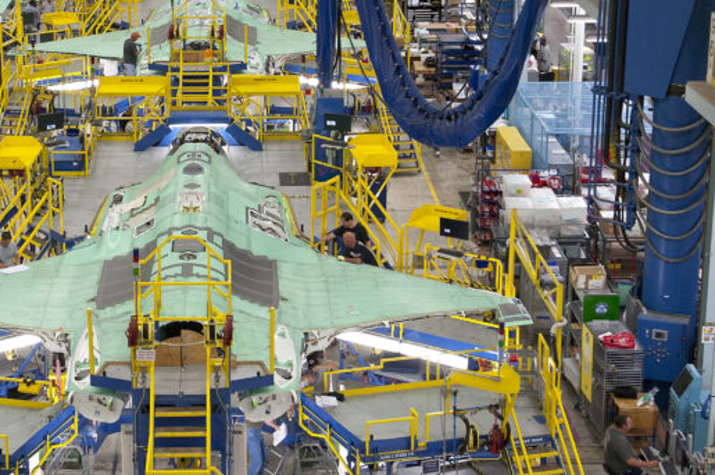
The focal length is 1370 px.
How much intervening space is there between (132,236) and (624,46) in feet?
25.0

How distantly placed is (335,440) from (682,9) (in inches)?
299

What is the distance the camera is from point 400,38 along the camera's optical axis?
38786mm

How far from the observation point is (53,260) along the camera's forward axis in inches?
816

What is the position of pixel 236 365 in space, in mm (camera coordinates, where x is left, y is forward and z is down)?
(1492, 16958, 1582)

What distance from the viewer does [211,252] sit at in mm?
18422

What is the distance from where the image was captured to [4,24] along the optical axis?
39.5 meters

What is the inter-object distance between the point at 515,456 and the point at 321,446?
3.03 metres

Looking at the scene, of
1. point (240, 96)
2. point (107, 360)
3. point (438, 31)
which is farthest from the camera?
point (438, 31)

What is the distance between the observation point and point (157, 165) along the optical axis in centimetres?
2789

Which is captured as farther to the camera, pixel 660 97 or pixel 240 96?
pixel 240 96

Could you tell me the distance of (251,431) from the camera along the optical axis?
2028cm

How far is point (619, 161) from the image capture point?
20594 mm

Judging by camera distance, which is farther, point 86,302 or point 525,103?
point 525,103

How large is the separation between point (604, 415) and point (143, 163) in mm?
11470

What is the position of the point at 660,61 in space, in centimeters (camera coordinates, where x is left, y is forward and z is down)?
(-416, 1926, -243)

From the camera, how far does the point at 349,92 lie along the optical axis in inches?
1335

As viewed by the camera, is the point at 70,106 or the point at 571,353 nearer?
the point at 571,353

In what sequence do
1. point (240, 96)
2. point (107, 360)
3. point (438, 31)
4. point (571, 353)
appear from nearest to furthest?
point (107, 360) → point (571, 353) → point (240, 96) → point (438, 31)

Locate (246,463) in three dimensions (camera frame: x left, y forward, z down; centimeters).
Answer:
(148, 1836, 299)

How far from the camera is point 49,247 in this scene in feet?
79.3

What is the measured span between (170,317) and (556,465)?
5.99m

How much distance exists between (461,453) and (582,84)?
14537 millimetres
